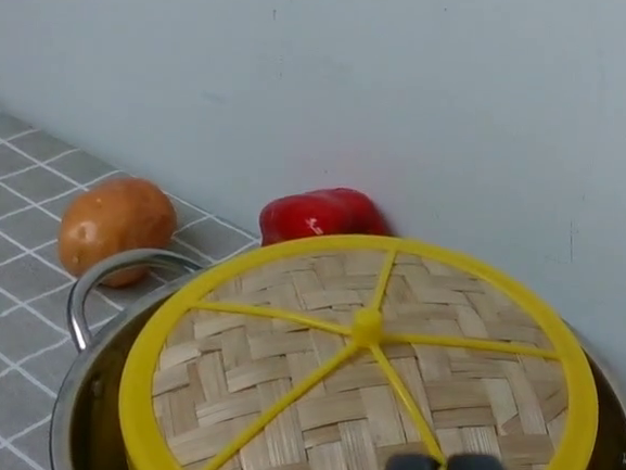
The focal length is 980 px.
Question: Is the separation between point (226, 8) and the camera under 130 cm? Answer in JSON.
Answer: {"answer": true}

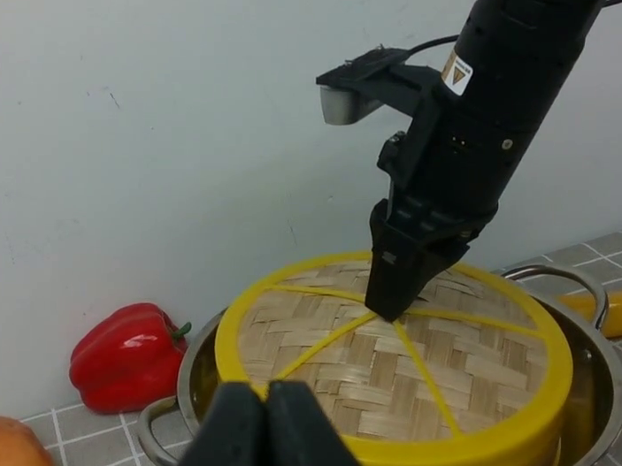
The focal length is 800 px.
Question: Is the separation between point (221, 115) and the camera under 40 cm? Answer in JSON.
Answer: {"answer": false}

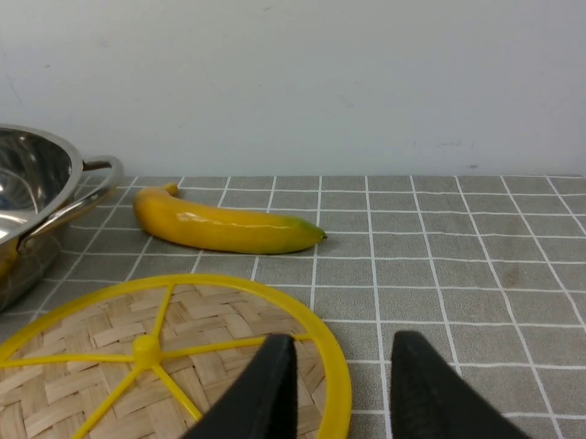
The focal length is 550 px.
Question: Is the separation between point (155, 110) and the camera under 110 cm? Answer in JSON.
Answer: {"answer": true}

